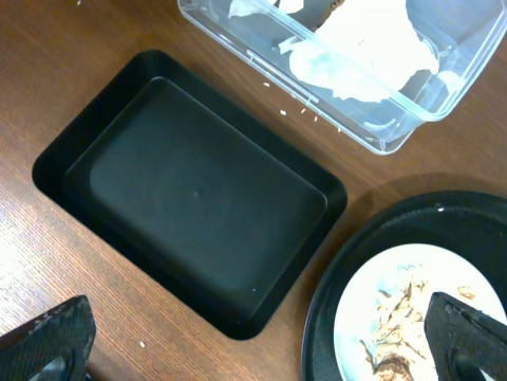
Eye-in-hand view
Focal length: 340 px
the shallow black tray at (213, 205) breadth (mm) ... 198
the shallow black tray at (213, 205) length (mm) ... 278
